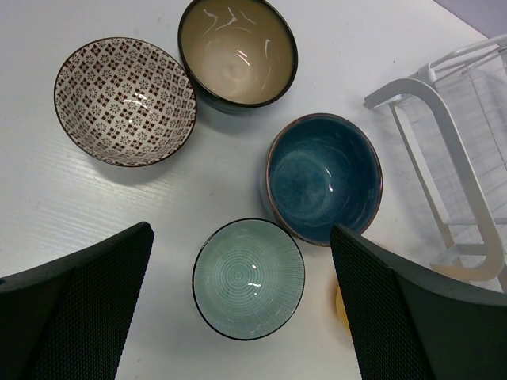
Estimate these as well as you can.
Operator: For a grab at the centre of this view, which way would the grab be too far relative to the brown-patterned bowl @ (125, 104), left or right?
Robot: right
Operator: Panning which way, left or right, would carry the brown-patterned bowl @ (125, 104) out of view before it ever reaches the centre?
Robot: right
